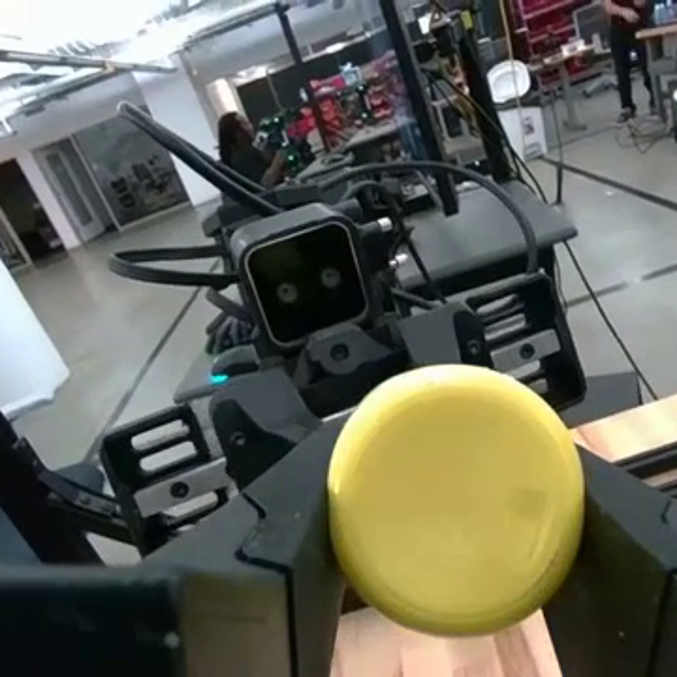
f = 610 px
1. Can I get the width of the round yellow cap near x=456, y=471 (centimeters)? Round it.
3 cm
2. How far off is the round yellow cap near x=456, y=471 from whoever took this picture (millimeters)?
76 mm
